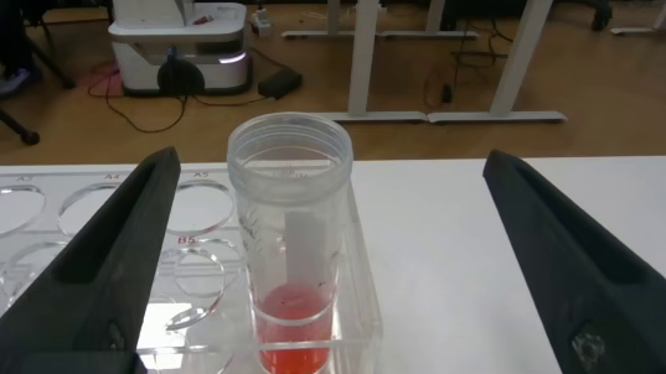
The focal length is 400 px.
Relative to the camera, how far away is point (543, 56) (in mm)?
2288

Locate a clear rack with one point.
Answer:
[58, 223]

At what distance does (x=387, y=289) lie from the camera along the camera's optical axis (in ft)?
0.676

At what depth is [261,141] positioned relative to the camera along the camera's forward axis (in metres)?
0.090

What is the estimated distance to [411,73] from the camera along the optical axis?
2.052 metres

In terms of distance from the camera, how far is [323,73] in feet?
6.558

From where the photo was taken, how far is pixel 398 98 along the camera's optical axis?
1.851 m

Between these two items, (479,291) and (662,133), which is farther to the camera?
(662,133)

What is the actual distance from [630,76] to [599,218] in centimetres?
240.2

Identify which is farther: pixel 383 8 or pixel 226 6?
pixel 383 8

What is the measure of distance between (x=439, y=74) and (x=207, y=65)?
1.139m

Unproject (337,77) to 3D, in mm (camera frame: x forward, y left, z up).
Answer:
(1969, -21, 541)

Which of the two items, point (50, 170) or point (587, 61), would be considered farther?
point (587, 61)

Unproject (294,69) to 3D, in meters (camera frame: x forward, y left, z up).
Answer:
(2.008, 0.197, 0.594)

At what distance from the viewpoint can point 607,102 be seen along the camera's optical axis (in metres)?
1.923

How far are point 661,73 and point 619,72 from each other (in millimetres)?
222

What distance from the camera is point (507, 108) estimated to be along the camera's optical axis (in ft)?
5.527

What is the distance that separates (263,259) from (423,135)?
1574 mm
